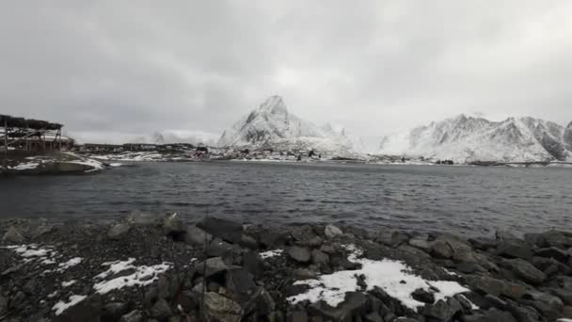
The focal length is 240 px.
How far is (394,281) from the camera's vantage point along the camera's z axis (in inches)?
312

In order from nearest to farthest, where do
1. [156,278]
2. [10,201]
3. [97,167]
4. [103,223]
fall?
[156,278] → [103,223] → [10,201] → [97,167]

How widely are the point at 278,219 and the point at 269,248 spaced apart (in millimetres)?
8103

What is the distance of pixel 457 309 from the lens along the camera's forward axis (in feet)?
21.2

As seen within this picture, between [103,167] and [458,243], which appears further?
[103,167]

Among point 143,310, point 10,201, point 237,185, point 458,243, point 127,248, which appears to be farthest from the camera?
point 237,185

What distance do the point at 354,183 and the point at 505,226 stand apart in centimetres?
3376

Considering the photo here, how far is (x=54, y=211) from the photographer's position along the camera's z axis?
1875 cm

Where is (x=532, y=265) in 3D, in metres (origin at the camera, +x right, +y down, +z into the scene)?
(10.49, 4.45, 9.98)

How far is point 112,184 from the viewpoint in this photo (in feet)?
116

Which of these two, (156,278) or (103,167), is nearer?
(156,278)

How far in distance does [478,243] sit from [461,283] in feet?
24.2

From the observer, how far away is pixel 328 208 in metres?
24.3

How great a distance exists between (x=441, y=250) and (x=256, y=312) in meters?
9.37

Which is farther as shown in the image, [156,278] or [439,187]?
[439,187]

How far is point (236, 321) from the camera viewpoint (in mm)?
5770

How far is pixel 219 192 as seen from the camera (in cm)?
3262

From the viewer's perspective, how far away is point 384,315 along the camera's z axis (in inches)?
252

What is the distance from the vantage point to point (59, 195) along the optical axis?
2527 centimetres

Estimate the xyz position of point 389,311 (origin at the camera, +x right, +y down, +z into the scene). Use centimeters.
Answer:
(284, 414, 649)

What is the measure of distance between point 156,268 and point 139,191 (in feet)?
88.1

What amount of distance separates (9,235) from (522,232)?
103ft

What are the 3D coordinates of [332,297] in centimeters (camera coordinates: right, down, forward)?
(135, 396, 681)
